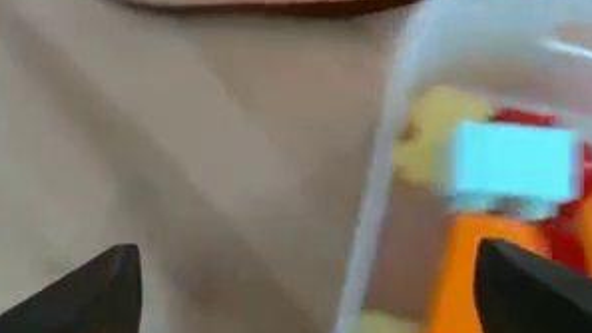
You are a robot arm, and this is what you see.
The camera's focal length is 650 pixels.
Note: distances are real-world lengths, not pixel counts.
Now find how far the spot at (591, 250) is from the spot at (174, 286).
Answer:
Roughly 5.6 inches.
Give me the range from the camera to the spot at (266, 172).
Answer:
Roughly 9.8 inches.
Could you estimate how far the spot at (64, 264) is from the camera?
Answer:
Roughly 9.5 inches.
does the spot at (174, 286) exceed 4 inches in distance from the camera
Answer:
Yes.
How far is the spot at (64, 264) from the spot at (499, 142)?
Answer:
Roughly 6.4 inches.
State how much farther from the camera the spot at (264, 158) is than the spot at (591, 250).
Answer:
Roughly 2.6 inches.
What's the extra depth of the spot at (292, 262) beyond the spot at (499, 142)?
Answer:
Roughly 2.6 inches.
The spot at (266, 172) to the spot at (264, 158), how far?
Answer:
Roughly 0.2 inches.
